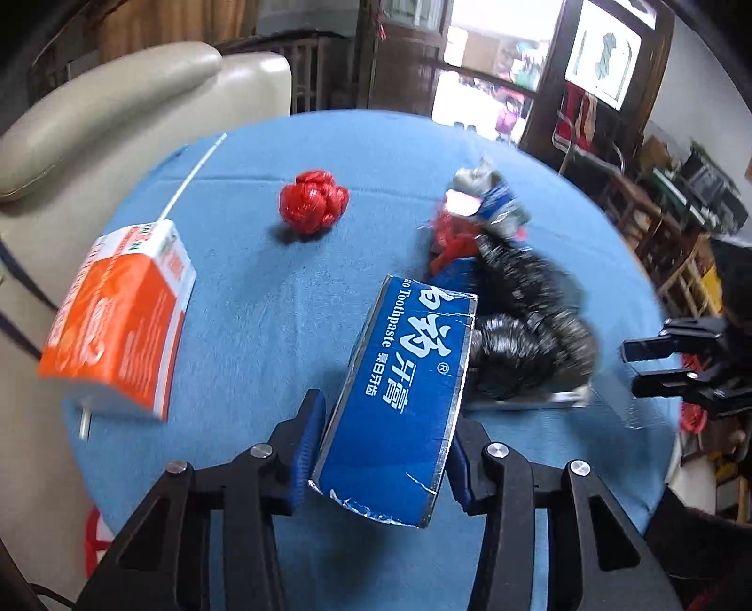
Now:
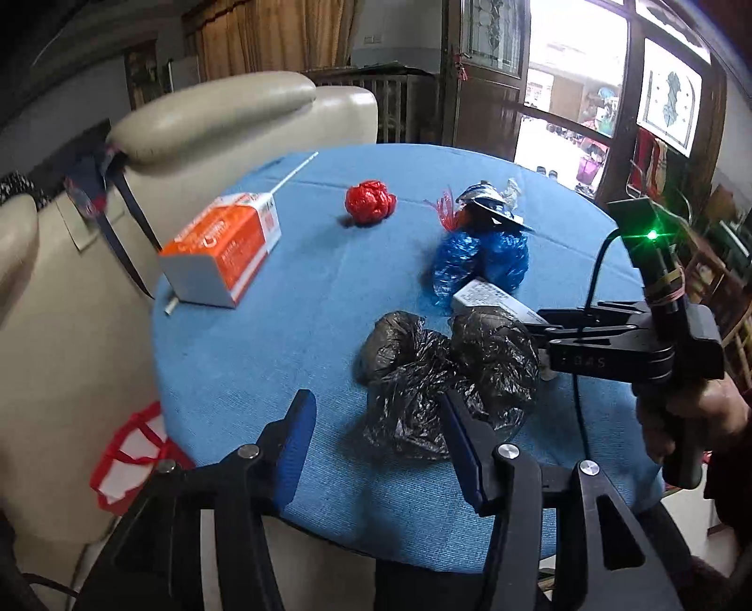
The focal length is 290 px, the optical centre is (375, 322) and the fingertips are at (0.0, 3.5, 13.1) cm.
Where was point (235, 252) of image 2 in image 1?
[137, 348]
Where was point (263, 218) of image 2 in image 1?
[166, 265]
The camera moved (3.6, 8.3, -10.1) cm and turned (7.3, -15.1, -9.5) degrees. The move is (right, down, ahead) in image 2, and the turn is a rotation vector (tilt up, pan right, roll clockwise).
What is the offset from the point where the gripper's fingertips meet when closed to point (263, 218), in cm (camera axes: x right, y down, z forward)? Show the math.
Match in image 1: (166, 265)
Lens distortion: significant, but it mostly cancels in the depth
Without the rotation = (166, 265) rotated by (-7.3, 15.1, 9.5) degrees = (275, 285)
Shift in y = 285 - 218 = 67 px
Pixels from centre = 285 - 322 = -37 px
Depth = (focal length * move down - pixels from centre * move ahead) / shift = (290 * 8.3 - (-37) * (-10.1)) / 67 = (2407 - 373.7) / 67 = 2033.3 / 67 = 30.3 cm
Right of the camera ≈ -13.0 cm
Down from the camera ≈ -12.1 cm
From the fingertips = (right, down, depth) - fingertips = (-13.0, -12.1, 30.3) - (0.0, 3.5, 13.1) = (-13.0, -15.6, 17.2) cm
Between the fingers? no
